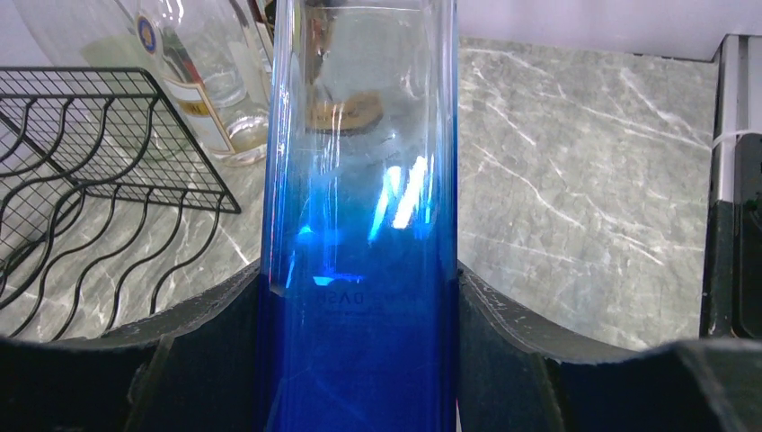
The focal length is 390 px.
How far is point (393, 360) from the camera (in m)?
0.107
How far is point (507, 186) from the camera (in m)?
0.337
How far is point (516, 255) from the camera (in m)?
0.292
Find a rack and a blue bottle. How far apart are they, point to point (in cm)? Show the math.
Rack: at (70, 103), depth ≈ 28.9 cm
Blue bottle: at (358, 305), depth ≈ 11.0 cm
Difference in the image plane ≈ 25.3 cm
Depth difference = 28.9 - 11.0 = 17.9 cm
Total distance = √(difference in the image plane² + depth difference²) = √(25.3² + 17.9²) = 31.0 cm
